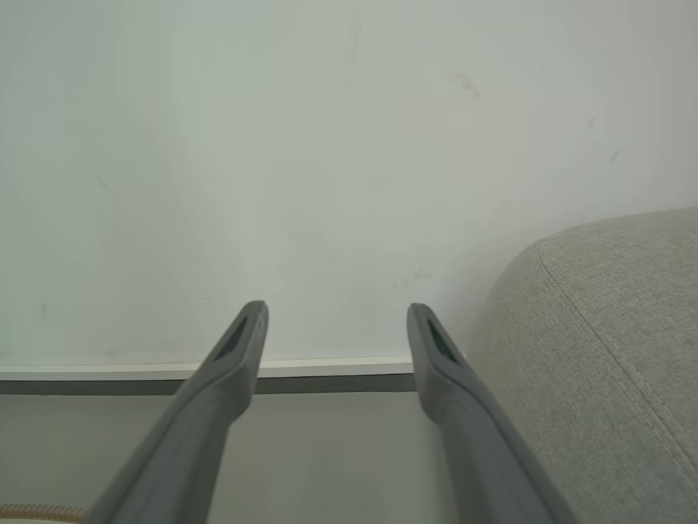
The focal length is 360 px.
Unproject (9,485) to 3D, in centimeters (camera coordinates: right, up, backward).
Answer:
(-49.9, -32.6, -46.3)

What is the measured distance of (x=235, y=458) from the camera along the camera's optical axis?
48.1 centimetres

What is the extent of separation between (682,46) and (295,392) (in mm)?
625

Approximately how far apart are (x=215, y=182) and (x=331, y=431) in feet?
1.242

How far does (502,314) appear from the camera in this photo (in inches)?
10.80

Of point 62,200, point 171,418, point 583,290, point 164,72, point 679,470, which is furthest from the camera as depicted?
point 62,200

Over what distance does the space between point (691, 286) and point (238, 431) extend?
545 mm

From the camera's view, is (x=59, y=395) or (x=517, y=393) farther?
(x=59, y=395)

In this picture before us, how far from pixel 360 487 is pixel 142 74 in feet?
1.756

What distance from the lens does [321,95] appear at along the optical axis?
1.214ft

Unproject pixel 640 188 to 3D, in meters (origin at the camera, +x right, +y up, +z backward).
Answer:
(0.320, 0.081, -0.392)

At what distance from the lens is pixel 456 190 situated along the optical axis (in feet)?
1.336

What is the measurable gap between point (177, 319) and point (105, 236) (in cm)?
14.9

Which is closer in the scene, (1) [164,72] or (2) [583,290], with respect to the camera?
(2) [583,290]

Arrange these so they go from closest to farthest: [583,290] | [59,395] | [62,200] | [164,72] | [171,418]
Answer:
[171,418]
[583,290]
[164,72]
[62,200]
[59,395]

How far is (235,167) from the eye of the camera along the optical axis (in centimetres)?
40.9

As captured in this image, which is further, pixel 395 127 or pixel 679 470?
pixel 395 127

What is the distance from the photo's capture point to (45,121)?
395 mm

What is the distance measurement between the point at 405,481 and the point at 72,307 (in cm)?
54.9

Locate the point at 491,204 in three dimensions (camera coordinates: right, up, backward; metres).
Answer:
(0.162, 0.065, -0.412)

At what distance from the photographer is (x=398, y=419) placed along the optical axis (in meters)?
0.517

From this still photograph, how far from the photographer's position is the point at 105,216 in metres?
0.448

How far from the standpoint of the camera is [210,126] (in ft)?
1.279
